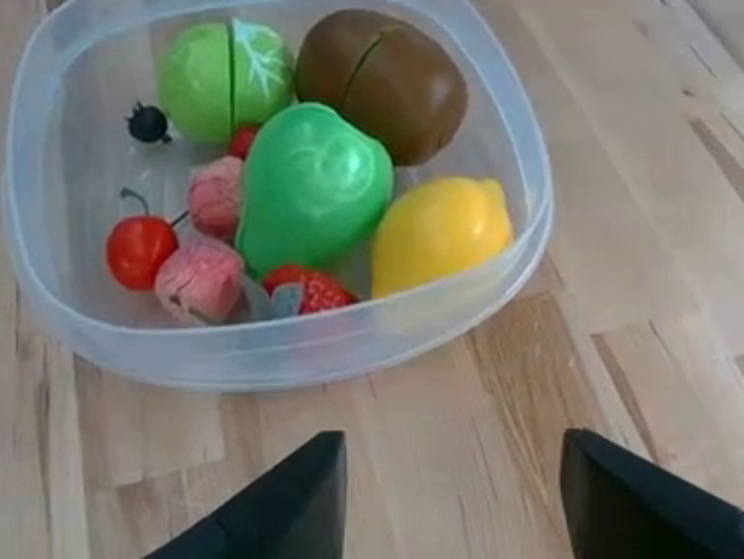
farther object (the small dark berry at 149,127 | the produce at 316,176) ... the small dark berry
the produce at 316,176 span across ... 5 cm
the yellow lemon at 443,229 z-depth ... 21 cm
